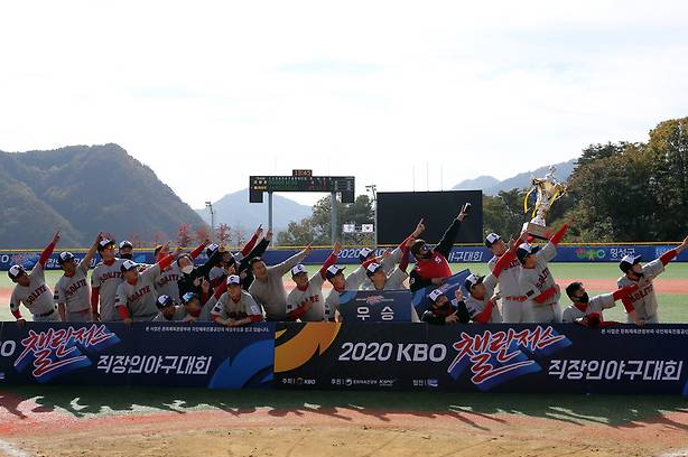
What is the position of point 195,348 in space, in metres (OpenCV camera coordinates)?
(-2.28, 1.85, 11.14)

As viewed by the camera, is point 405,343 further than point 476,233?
No

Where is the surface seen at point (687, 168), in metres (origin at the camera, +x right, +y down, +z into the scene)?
(30.81, -5.37, 65.38)

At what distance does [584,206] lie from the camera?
224 feet

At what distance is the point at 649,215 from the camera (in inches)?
2579

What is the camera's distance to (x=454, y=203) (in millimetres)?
43234

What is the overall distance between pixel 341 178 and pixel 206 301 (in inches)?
1575

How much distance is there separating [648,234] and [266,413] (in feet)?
202

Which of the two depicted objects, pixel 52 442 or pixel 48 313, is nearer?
pixel 52 442

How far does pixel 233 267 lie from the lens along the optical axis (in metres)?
12.6

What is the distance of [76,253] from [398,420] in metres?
42.6

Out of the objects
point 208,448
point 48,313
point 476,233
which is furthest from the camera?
point 476,233

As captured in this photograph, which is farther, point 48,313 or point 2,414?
point 48,313

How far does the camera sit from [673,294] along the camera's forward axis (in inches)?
933

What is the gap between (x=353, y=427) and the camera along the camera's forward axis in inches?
359

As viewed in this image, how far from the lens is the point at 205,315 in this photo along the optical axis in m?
11.7

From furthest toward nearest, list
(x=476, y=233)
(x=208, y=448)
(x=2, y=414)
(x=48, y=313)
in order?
(x=476, y=233) → (x=48, y=313) → (x=2, y=414) → (x=208, y=448)

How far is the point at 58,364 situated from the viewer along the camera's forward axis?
1142cm

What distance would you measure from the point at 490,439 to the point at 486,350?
221cm

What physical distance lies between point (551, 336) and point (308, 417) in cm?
370

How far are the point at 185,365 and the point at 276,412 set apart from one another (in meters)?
2.04

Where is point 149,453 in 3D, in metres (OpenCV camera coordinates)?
(-2.20, 2.54, 8.18)

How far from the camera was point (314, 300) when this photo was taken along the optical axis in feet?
38.2
